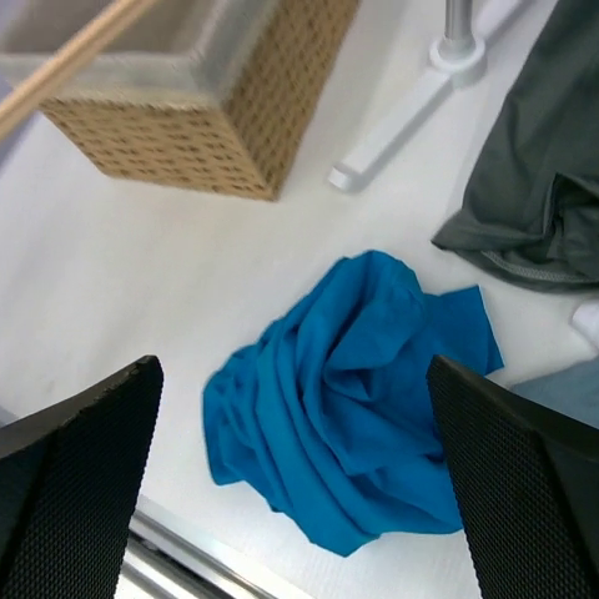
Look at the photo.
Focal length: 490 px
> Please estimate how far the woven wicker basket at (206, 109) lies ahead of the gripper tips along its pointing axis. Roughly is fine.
30 centimeters
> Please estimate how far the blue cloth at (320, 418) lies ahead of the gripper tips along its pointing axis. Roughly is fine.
6 centimeters
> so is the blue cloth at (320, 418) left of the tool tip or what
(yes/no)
no
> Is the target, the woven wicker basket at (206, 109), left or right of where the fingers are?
left
